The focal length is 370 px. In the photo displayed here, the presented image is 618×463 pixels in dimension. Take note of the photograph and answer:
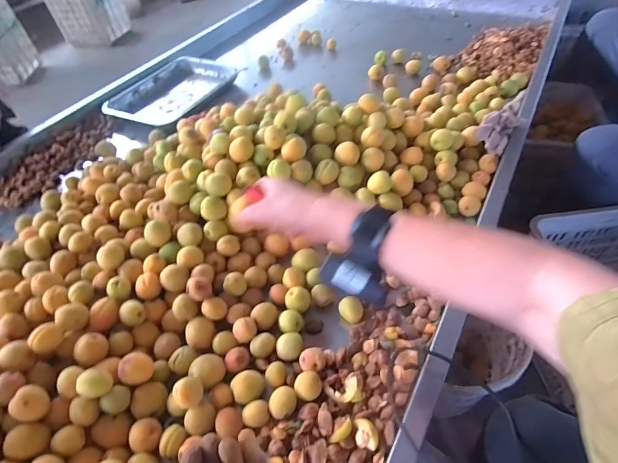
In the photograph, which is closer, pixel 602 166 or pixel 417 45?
pixel 602 166

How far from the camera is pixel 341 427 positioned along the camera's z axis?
1.461 feet

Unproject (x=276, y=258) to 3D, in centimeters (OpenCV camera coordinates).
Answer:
(-5.6, 4.6, 64.6)

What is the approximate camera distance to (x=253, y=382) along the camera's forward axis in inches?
19.15

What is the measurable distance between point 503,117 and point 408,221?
555 millimetres

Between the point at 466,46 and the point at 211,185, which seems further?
the point at 466,46

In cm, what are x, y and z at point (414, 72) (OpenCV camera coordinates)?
(30.1, -45.4, 107.1)

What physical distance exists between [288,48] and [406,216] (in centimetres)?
112.9

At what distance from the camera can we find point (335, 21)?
1.41m

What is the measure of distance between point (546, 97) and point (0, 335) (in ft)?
5.12

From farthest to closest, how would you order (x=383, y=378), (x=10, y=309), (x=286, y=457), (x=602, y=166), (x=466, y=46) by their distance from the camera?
(x=466, y=46), (x=602, y=166), (x=10, y=309), (x=383, y=378), (x=286, y=457)

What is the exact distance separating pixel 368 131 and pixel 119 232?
497 millimetres

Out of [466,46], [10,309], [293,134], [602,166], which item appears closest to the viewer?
[10,309]

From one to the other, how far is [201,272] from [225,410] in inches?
7.89

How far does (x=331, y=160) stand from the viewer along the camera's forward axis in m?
0.67

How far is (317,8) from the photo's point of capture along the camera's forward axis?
4.904 feet

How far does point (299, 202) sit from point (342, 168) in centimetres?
29.3

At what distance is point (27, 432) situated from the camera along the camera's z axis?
1.414 feet

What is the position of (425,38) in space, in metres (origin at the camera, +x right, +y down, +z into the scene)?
(0.378, -0.623, 1.212)

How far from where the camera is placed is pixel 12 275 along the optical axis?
62.4 cm

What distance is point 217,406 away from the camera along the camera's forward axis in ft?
1.56

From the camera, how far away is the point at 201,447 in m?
0.33

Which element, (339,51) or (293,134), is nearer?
(293,134)
